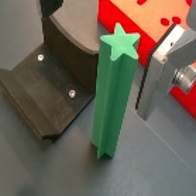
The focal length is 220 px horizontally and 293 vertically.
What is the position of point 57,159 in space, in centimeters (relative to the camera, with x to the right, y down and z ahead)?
(-5.5, 6.3, 29.5)

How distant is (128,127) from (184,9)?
0.584ft

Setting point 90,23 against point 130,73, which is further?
point 90,23

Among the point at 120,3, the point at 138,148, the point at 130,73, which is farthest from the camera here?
the point at 120,3

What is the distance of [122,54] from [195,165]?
0.194 m

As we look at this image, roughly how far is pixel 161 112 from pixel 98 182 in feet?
0.420

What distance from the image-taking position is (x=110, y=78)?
0.635 feet

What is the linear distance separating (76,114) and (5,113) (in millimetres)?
107

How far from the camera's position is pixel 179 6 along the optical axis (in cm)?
37.2

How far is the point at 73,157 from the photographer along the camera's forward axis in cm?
29.9

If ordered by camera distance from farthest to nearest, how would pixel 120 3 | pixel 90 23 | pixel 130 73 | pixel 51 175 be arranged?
pixel 90 23 > pixel 120 3 > pixel 51 175 > pixel 130 73

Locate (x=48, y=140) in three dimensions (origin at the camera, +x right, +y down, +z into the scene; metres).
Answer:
(-0.069, 0.044, 0.306)

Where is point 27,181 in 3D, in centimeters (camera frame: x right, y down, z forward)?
(-9.1, 8.1, 28.0)

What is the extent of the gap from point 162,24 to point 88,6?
15.1 cm

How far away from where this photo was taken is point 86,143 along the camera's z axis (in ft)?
1.014

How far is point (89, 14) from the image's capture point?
423 mm

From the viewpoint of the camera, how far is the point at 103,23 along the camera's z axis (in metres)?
0.407

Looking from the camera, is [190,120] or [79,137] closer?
[79,137]

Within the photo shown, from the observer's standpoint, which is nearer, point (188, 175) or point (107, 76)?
point (107, 76)

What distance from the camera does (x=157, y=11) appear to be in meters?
0.362

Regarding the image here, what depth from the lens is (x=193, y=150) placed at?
1.041 feet

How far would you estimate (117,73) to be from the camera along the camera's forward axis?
19.7 centimetres

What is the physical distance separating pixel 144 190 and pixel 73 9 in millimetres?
282
